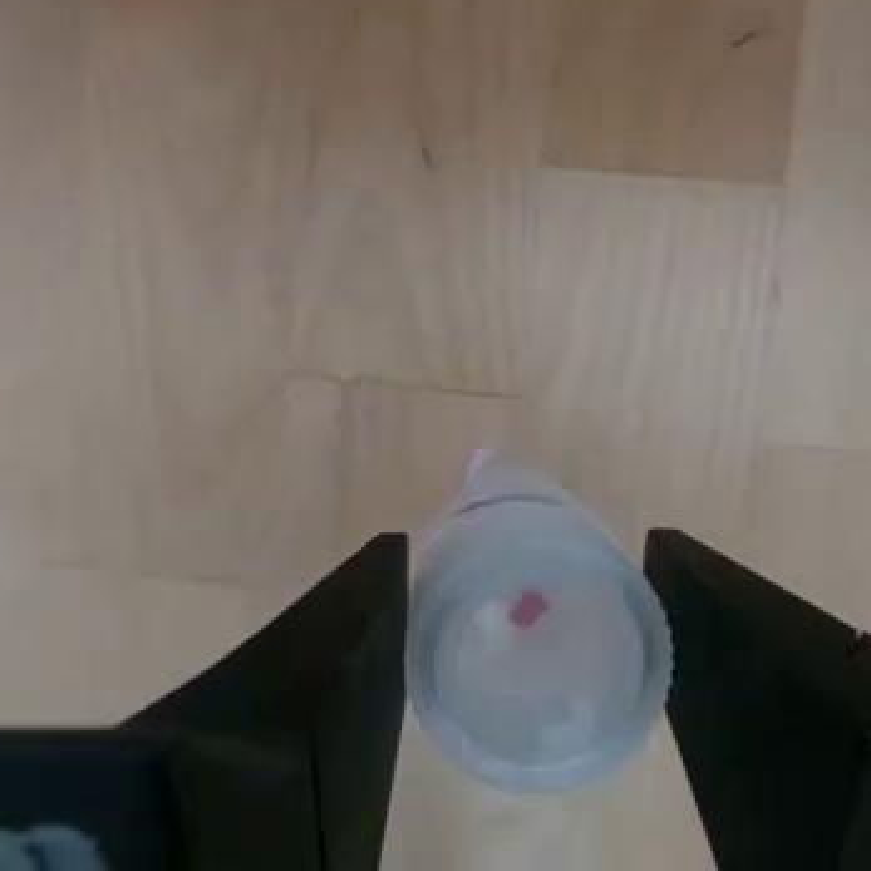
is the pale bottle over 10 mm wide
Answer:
Yes.
